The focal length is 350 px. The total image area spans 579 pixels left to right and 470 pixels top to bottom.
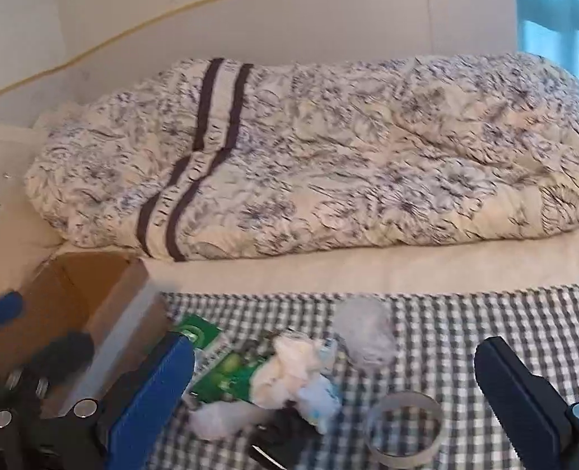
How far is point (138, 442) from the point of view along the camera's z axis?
0.071m

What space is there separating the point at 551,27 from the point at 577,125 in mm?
798

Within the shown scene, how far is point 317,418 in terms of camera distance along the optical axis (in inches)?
12.06

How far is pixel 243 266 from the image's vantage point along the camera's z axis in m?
0.633

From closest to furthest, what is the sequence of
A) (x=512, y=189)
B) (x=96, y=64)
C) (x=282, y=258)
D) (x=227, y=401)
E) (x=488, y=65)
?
(x=227, y=401) < (x=512, y=189) < (x=282, y=258) < (x=488, y=65) < (x=96, y=64)

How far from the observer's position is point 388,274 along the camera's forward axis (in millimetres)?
522

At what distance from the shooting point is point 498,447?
0.250m

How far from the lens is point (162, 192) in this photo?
2.568ft

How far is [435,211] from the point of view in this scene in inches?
20.67

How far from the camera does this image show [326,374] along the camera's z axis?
378 millimetres

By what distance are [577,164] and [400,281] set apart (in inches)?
14.87

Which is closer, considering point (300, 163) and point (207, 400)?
point (207, 400)

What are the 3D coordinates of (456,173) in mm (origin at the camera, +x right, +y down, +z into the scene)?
(291, -110, 552)

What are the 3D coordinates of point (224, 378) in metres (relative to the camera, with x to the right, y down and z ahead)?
(-0.083, 0.173, 0.391)

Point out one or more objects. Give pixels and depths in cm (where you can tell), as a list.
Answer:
- checked cloth [504,332]
- rumpled flowered quilt [336,159]: 73.7 cm
- cardboard box [73,304]: 54.2 cm
- tape ring [406,430]
- clear plastic cup [367,332]
- green box [202,338]: 39.1 cm

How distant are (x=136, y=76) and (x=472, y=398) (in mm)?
1690

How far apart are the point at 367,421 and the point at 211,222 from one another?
1.561 ft

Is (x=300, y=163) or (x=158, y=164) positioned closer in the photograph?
(x=300, y=163)
